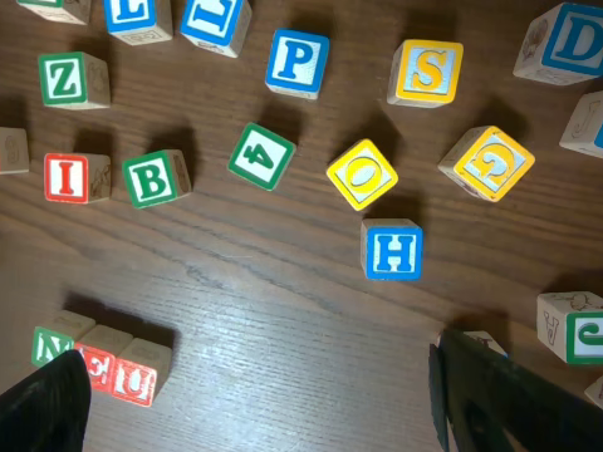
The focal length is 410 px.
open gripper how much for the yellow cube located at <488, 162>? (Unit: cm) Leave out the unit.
3.7
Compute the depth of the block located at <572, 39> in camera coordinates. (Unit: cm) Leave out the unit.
19.8
